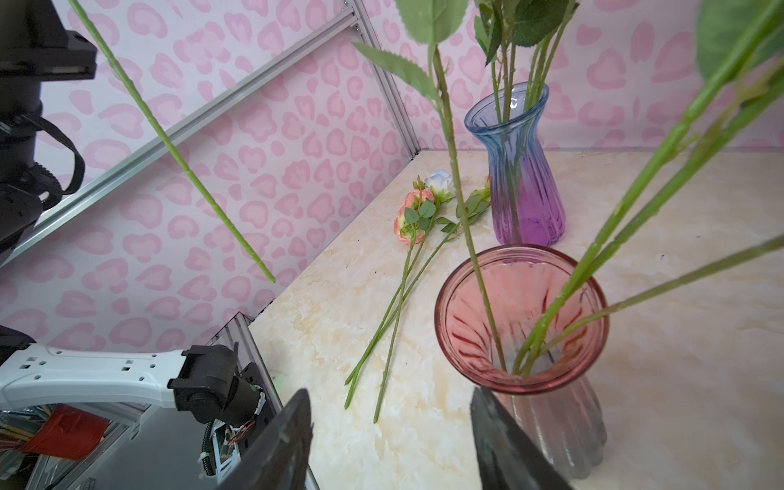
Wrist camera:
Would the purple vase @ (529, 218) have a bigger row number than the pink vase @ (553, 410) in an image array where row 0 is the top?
No

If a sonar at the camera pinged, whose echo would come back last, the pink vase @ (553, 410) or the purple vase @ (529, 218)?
The purple vase

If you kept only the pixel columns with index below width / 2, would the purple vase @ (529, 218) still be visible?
No

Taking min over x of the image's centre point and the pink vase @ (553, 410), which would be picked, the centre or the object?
The centre

